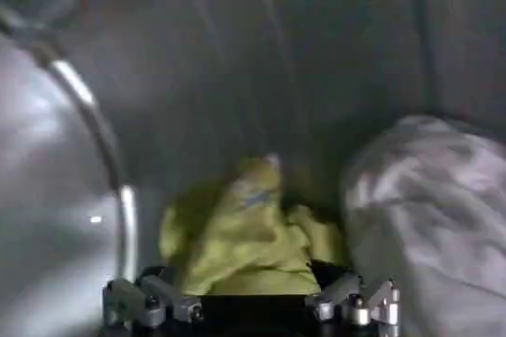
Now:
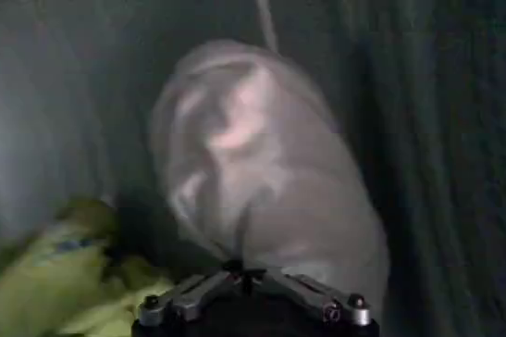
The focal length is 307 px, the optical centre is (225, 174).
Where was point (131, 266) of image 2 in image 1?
[302, 214]
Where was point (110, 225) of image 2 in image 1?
[276, 181]
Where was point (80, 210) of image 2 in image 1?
[253, 169]
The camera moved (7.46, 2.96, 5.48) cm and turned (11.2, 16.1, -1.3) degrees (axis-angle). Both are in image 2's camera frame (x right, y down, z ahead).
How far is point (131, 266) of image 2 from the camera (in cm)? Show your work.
Same point in image 1: (302, 214)
Lens distortion: small
Without the rotation = (302, 214) rotated by (-11.2, -16.1, 1.3) degrees = (214, 276)
Shift in x = 214 - 131 = 83 px
Pixels from centre = 214 - 225 = -11 px
Depth = (focal length * move right - pixels from centre * move ahead) / shift = (307 * 7.46 - (-11) * 5.48) / 83 = (2290.22 - (-60.28)) / 83 = 2350.5 / 83 = 28.3 cm
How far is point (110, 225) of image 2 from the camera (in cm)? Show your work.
Same point in image 1: (276, 181)
Lens distortion: small
Without the rotation = (276, 181) rotated by (-11.2, -16.1, 1.3) degrees = (188, 242)
Shift in x = 188 - 110 = 78 px
Pixels from centre = 188 - 225 = -37 px
Depth = (focal length * move right - pixels from centre * move ahead) / shift = (307 * 7.46 - (-37) * 5.48) / 78 = (2290.22 - (-202.76)) / 78 = 2492.98 / 78 = 32.0 cm
